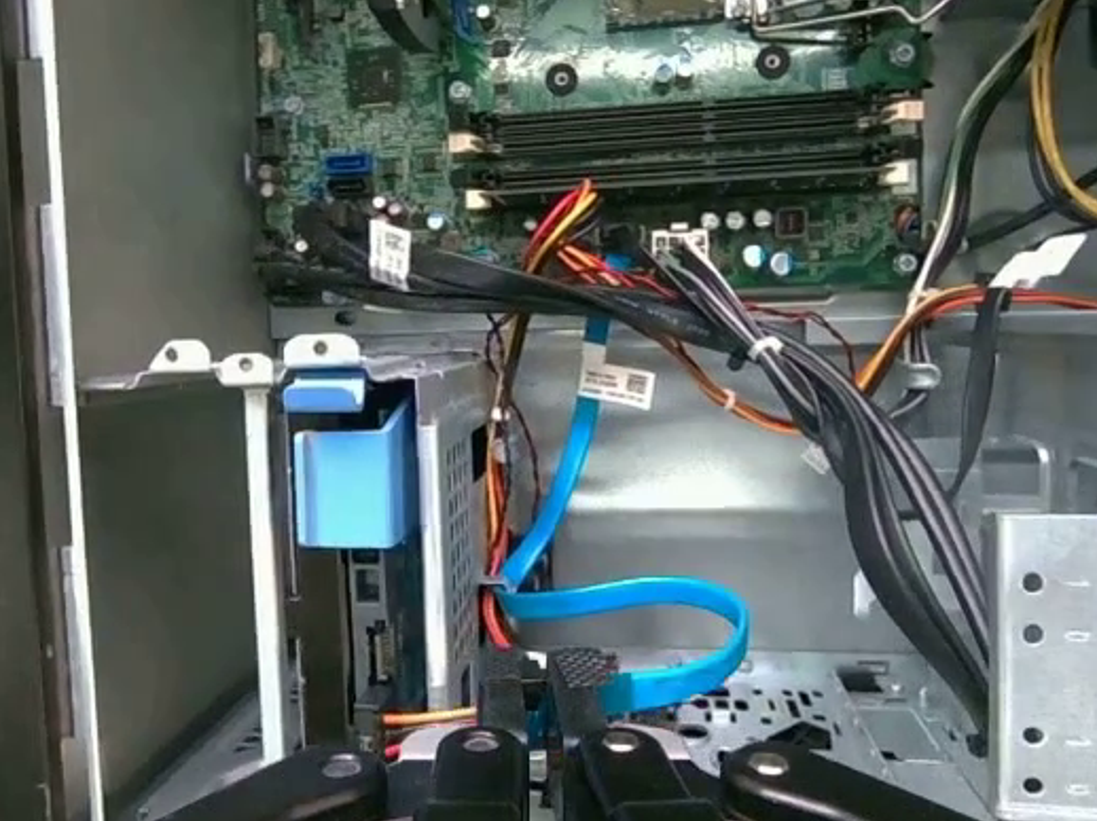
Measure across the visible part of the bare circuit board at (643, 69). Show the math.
Physical span: about 24.4 cm
Endpoints: (261, 69), (926, 69)
Span in pixels = 926 - 261 = 665 px
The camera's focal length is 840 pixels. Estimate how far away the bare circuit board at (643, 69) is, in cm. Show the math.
Depth = focal length * physical span / span in pixels = 840 * 24.4 / 665 = 30.8 cm
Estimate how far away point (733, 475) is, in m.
0.324
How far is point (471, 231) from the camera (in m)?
0.320
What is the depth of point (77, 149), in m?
0.208
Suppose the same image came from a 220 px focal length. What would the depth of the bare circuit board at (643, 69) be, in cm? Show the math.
Depth = focal length * physical span / span in pixels = 220 * 24.4 / 665 = 8.1 cm
